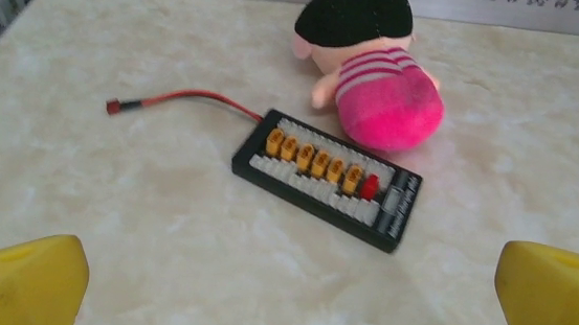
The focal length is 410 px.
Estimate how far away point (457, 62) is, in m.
0.464
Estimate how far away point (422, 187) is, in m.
0.348
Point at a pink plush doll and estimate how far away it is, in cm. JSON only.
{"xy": [354, 27], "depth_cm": 37.4}
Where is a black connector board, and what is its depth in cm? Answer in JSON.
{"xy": [356, 190], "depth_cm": 32.3}
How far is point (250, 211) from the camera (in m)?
0.320
